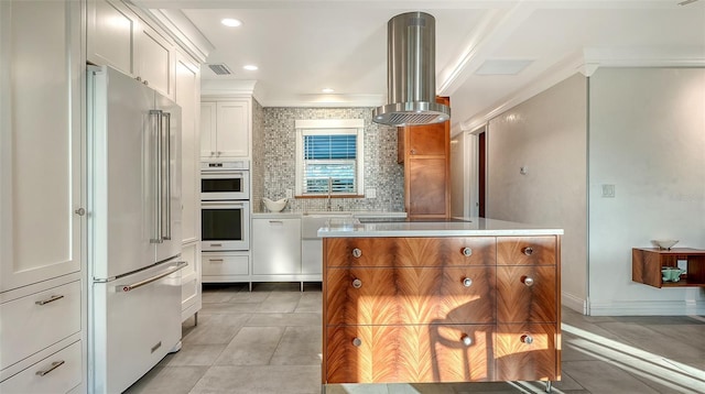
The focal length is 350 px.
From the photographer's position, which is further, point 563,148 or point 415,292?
point 563,148

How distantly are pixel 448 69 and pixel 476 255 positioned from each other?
251cm

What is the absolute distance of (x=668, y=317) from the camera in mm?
3189

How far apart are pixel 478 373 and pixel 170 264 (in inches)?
78.7

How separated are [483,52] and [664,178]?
2.11 meters

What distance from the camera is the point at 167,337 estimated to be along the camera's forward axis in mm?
2287

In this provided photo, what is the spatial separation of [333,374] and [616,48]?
3.64m

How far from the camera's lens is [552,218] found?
12.7ft

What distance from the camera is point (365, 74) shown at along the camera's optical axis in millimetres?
3863

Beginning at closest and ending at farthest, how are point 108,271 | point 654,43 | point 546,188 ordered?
1. point 108,271
2. point 654,43
3. point 546,188

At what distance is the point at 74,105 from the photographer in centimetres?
167

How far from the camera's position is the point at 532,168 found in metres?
4.26

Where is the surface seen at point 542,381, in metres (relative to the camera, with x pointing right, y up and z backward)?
(1.09, -1.06, -1.98)

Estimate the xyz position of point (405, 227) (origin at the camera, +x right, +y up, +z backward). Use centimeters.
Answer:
(31, -18, -202)

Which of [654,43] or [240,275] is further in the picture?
[240,275]

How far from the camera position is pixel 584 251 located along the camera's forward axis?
3299 mm

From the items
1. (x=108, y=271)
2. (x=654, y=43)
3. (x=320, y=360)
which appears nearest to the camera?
(x=108, y=271)

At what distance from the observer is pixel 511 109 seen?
4.80 meters

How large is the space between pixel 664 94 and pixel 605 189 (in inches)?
41.0

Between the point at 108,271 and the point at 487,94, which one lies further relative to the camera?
the point at 487,94

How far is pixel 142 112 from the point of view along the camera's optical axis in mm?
2006

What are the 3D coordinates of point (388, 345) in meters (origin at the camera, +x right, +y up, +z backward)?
(0.19, -0.79, -1.84)

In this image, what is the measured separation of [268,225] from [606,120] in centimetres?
367
